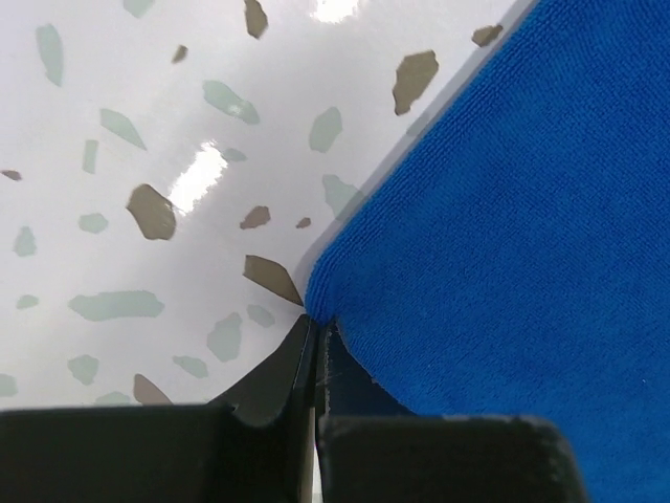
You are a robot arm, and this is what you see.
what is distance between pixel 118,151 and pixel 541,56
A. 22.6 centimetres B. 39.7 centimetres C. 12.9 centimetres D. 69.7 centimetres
C
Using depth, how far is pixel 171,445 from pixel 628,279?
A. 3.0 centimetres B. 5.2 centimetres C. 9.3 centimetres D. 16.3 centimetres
D
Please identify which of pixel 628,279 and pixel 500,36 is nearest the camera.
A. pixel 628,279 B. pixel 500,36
B
